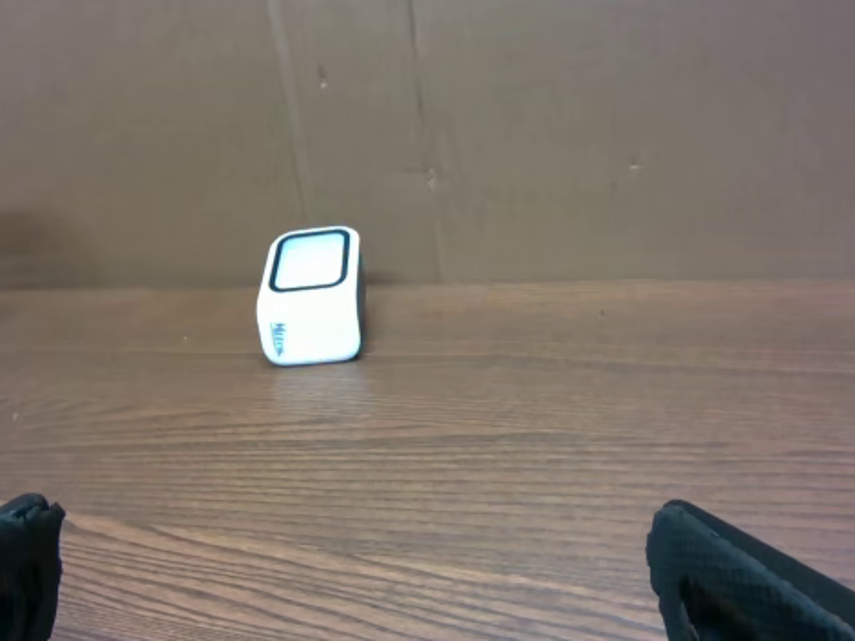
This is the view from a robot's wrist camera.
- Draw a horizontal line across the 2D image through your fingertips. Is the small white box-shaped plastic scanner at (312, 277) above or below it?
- Above.
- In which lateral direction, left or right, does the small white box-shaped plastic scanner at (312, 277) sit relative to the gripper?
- Left.
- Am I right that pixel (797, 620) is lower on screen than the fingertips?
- Yes.
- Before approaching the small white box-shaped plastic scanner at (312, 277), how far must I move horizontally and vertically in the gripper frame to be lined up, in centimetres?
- Left: 5.5cm / down: 12.0cm.
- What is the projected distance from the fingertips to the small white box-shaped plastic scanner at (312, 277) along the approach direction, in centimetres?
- ~42.2cm.
